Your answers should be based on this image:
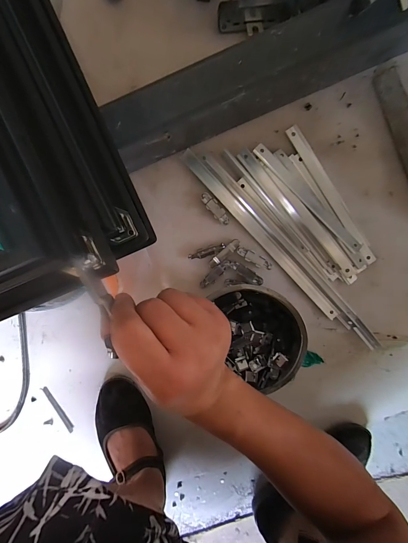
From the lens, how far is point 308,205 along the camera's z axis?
1.395 feet

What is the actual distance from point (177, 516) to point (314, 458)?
0.430 metres

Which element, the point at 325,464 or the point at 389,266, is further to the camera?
the point at 389,266

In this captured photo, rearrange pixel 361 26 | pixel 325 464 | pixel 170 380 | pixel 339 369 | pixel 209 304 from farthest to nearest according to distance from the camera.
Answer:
pixel 339 369, pixel 361 26, pixel 325 464, pixel 209 304, pixel 170 380

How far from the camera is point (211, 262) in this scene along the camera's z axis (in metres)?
0.446

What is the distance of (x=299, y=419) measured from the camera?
27.3 cm

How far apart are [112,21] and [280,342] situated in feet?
1.761

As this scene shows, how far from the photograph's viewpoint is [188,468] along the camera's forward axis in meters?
0.520

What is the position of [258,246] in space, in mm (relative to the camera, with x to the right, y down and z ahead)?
(85, -40, 434)

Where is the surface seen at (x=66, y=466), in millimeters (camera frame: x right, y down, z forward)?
(-81, 114, 162)

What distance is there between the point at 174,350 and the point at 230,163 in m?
0.333

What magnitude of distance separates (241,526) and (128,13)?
35.21 inches

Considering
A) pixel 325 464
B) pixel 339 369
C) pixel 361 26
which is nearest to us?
pixel 325 464

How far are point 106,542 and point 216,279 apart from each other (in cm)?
33.4

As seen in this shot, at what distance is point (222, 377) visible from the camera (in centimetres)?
23.9

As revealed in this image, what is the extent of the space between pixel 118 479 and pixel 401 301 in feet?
1.744

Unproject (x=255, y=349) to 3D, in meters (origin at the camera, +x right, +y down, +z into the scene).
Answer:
(0.081, 0.123, 0.437)

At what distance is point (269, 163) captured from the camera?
415 millimetres

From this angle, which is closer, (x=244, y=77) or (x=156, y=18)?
(x=244, y=77)

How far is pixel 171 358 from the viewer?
0.173 meters

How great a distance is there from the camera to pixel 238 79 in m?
0.323

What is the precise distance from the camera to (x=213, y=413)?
0.755 feet

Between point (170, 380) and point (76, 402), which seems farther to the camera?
point (76, 402)
